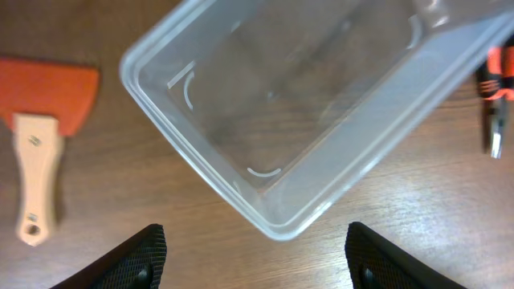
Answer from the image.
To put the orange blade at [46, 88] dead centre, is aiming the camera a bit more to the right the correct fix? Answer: no
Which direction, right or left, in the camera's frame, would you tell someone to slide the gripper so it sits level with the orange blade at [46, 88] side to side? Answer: left
